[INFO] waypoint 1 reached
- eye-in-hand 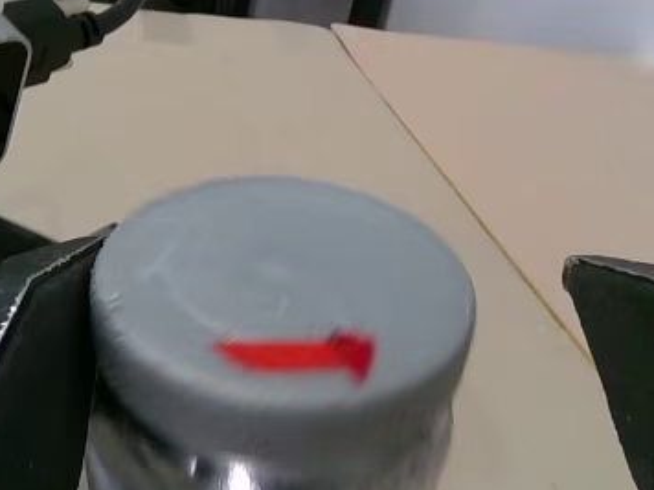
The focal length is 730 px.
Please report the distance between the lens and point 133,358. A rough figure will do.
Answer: 7 cm.
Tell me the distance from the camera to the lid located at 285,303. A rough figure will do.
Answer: 8 cm.
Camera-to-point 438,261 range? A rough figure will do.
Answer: 10 cm.
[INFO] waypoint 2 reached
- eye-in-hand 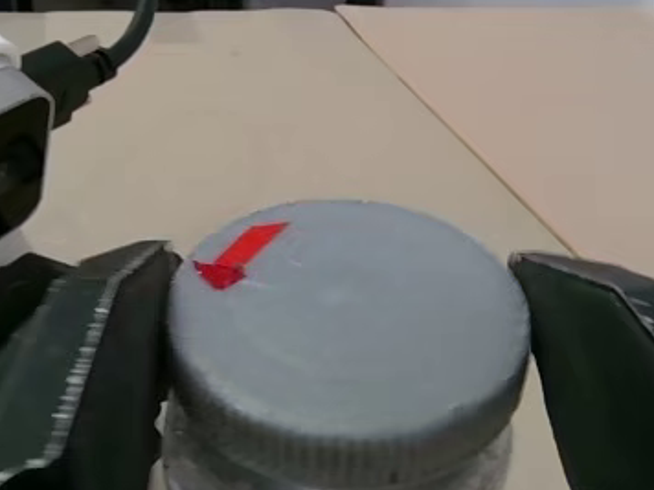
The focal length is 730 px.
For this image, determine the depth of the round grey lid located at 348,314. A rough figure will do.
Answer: 9 cm.
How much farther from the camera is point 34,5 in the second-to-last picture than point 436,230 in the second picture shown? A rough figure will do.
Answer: 5 cm.
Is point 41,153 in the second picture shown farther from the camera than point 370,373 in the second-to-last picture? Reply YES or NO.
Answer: YES.
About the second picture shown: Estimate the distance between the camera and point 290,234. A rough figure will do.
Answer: 10 cm.
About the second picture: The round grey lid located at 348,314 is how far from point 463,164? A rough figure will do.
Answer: 40 cm.
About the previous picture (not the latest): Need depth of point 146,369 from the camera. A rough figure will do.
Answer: 7 cm.
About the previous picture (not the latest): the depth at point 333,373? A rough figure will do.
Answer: 8 cm.
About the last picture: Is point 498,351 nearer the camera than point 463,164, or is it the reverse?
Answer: Point 498,351.
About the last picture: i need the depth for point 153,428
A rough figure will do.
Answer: 9 cm.
